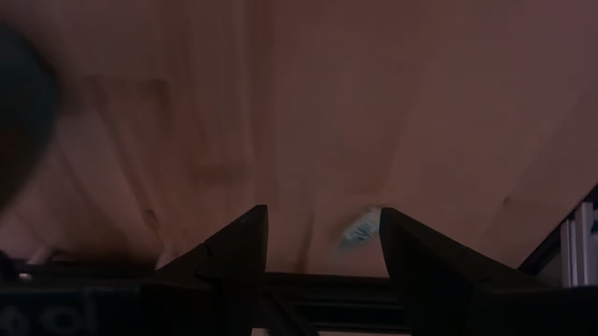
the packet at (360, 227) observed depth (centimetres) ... 24
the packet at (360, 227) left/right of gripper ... right
